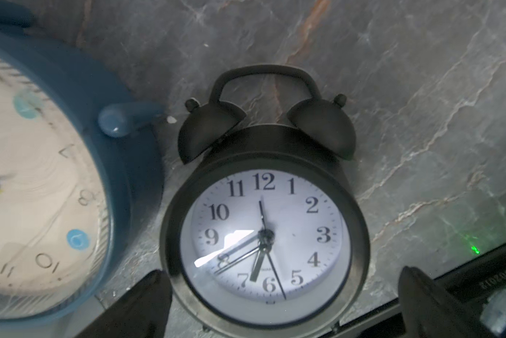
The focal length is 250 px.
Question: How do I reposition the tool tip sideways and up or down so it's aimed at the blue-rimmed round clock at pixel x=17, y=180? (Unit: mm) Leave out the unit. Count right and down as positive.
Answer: (-116, -27)

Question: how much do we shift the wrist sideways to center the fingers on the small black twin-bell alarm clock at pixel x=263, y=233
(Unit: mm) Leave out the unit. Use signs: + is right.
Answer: -10

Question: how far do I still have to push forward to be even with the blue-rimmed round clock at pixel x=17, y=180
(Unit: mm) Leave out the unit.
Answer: 23

